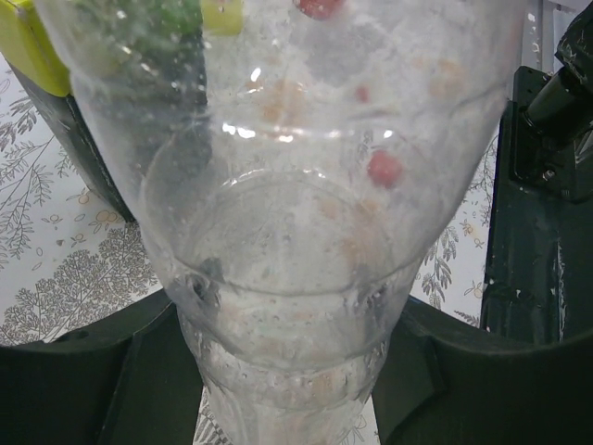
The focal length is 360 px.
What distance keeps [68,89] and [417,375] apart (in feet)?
0.648

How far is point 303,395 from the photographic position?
0.299 feet

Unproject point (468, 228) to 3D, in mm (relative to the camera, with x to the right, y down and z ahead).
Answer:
(171, 3, 345)

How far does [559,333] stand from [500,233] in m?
0.099

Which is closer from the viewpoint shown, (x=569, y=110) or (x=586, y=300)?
(x=586, y=300)

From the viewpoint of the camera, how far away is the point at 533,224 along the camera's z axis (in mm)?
360

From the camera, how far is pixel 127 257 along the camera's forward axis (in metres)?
0.288

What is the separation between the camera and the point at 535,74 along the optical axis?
465 millimetres

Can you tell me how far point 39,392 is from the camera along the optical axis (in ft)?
0.158

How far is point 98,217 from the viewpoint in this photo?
0.300 metres

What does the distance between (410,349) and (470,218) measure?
1.008 feet

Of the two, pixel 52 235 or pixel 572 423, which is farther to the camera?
pixel 52 235

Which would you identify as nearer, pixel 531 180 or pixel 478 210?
pixel 478 210

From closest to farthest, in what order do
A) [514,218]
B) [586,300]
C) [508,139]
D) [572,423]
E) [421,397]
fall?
[572,423], [421,397], [586,300], [514,218], [508,139]

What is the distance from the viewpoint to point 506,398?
50 millimetres

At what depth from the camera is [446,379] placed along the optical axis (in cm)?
6.8

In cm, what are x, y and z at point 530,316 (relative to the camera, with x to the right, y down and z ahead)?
(21.0, 7.9, 31.2)

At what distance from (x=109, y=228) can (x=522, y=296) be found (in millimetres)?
361

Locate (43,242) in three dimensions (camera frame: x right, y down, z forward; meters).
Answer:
(-0.195, 0.013, 0.284)

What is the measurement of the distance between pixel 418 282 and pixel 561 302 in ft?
0.438

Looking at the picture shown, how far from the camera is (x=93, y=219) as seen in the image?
299 millimetres

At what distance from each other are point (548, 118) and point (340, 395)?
0.436 metres

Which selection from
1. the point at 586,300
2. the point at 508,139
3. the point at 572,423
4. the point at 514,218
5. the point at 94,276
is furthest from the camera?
the point at 508,139
